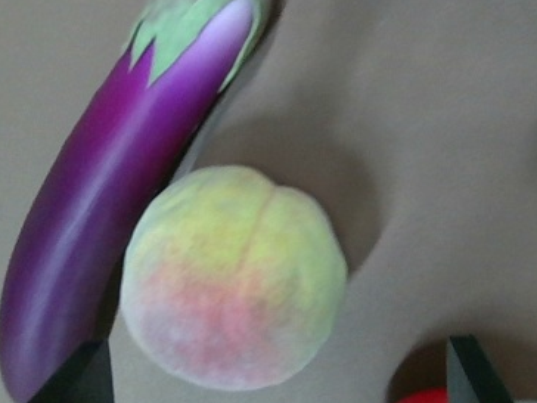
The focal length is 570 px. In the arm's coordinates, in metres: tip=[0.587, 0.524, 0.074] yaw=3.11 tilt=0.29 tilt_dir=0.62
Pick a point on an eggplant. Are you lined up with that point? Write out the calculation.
Eggplant: pixel (199, 28)
Going straight down, the gripper lands at: (297, 313)
Offset right in the image ~ -0.036 m
Offset up in the image ~ 0.087 m
Image right, in the arm's axes = (cos(yaw), sin(yaw)) = (cos(3.11), sin(3.11)) = (-1.000, 0.032)
Image up, in the arm's axes = (-sin(yaw), cos(yaw)) = (-0.032, -1.000)
Move = offset right * image right + offset up * image up = -0.036 * (-1.000, 0.032) + 0.087 * (-0.032, -1.000) = (0.033, -0.088) m
Target = tip + move = (0.587, 0.524) + (0.033, -0.088) = (0.620, 0.436) m
Length of the move = sqrt(0.033**2 + (-0.088)**2) = 0.094 m
Lined up (within 0.02 m)? 0.094 >= 0.02, so no
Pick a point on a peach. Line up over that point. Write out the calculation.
Peach: pixel (235, 270)
Going straight down, the gripper lands at: (297, 313)
Offset right in the image ~ -0.018 m
Offset up in the image ~ 0.015 m
Image right, in the arm's axes = (cos(yaw), sin(yaw)) = (cos(3.11), sin(3.11)) = (-1.000, 0.032)
Image up, in the arm's axes = (-sin(yaw), cos(yaw)) = (-0.032, -1.000)
Move = offset right * image right + offset up * image up = -0.018 * (-1.000, 0.032) + 0.015 * (-0.032, -1.000) = (0.018, -0.016) m
Target = tip + move = (0.587, 0.524) + (0.018, -0.016) = (0.605, 0.508) m
Length of the move = sqrt(0.018**2 + (-0.016)**2) = 0.024 m
Lined up before the move (within 0.02 m)? 0.024 >= 0.02, so no
